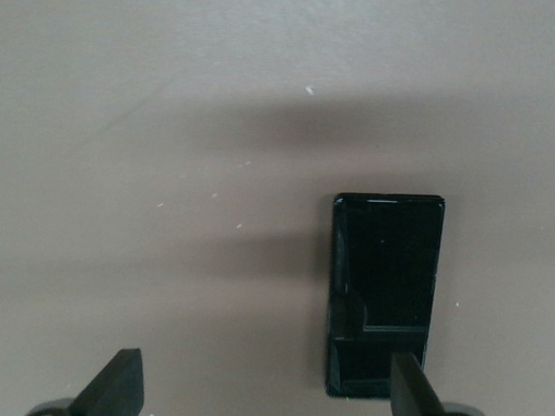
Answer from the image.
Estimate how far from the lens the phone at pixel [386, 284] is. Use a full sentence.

The camera sees the phone at pixel [386, 284] at a depth of 280 millimeters.

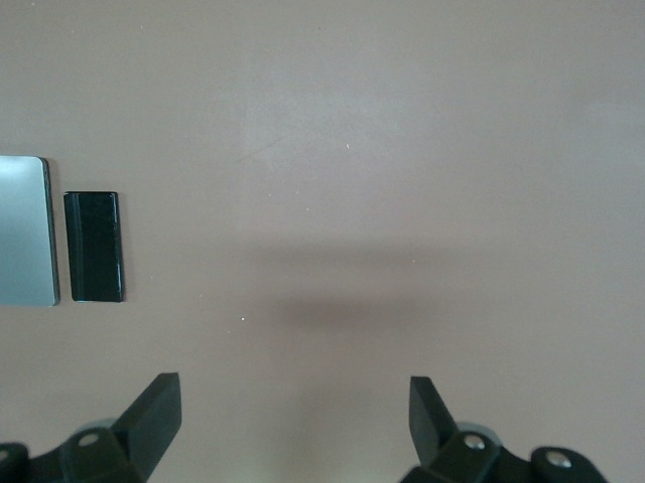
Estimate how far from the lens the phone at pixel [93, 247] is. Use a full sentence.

The camera sees the phone at pixel [93, 247] at a depth of 547 millimeters.

